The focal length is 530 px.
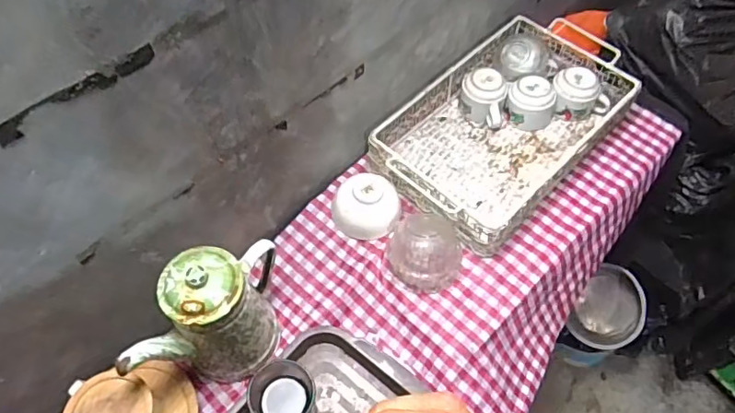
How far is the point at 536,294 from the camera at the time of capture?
0.793 metres

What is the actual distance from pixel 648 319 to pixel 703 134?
1.960 feet

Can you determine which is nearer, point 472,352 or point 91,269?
point 91,269

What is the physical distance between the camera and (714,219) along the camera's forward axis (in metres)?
1.019

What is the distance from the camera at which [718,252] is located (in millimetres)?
1031

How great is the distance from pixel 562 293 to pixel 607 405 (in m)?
0.805

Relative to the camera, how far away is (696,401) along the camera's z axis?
146.5cm

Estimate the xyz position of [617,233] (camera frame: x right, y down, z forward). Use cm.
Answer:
(43.4, 4.7, 91.5)

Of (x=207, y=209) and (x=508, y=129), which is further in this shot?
(x=508, y=129)

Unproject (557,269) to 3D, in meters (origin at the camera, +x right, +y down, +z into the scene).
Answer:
(0.294, 0.098, 0.816)

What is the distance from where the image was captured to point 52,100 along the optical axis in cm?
45.1

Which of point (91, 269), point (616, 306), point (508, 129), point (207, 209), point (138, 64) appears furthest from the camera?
point (616, 306)

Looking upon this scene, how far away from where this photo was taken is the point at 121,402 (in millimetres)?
635

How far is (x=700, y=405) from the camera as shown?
4.775 feet

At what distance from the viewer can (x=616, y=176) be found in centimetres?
89.2

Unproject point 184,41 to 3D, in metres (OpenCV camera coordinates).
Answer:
(-0.176, -0.159, 0.509)

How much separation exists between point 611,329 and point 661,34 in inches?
30.28

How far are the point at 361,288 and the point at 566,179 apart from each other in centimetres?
39.5

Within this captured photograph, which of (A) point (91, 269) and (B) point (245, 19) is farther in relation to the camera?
(A) point (91, 269)

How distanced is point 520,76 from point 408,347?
0.522m

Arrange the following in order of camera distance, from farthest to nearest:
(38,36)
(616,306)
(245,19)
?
(616,306) → (245,19) → (38,36)

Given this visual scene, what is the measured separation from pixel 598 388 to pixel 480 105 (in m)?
0.978

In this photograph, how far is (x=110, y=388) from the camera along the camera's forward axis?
63.8 centimetres
